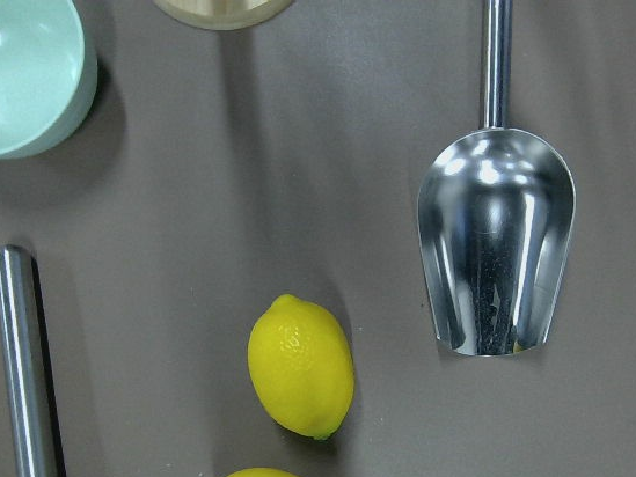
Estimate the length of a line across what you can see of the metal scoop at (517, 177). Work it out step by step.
Physical size ≈ 8.8 cm
Endpoints: (425, 177), (571, 177)
Size in the image = 571 - 425 = 146 px
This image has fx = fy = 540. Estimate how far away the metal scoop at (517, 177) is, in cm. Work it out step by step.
Distance from the camera = focal length · physical size / size in the image = 540 · 8.8 / 146 = 32.5 cm
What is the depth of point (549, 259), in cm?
33.9
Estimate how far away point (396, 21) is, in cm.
38.5
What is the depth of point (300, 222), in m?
0.382
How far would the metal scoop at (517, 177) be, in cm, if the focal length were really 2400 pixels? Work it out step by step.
Distance from the camera = focal length · physical size / size in the image = 2400 · 8.8 / 146 = 144.7 cm
